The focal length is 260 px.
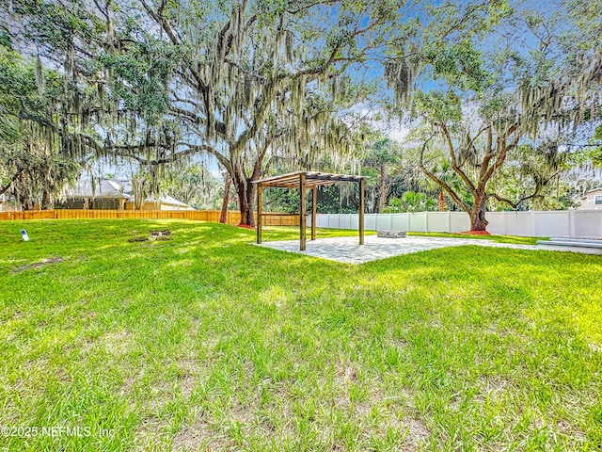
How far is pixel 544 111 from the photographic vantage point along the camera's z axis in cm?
761

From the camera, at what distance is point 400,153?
15852 mm

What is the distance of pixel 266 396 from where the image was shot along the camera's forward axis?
4.24ft

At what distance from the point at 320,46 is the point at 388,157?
11171 mm

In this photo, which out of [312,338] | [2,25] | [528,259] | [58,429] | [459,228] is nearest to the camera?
[58,429]

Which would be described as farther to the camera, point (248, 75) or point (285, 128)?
point (285, 128)

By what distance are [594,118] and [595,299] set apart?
9985 mm

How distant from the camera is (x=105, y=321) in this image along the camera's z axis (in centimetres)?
211

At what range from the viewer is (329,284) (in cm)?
317

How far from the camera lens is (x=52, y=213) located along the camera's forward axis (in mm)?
13641

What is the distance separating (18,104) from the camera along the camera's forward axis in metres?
6.42

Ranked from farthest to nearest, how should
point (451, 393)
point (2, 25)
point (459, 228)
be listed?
point (459, 228) > point (2, 25) > point (451, 393)

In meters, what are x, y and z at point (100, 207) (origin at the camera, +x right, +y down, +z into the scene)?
(-14.54, -1.33, 18.58)

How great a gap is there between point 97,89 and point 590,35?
12.9 meters

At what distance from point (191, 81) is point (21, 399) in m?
8.49

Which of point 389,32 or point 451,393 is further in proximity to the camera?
point 389,32

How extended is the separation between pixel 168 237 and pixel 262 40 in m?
6.05

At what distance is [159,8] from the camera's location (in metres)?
6.81

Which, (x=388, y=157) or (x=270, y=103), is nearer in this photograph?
(x=270, y=103)

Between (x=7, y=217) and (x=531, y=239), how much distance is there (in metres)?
23.5

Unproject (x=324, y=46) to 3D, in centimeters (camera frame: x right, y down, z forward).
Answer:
(66, -513, 734)

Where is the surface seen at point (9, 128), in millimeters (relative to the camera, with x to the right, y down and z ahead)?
(-7469, -2498, 6582)

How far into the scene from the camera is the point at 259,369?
1.49 m
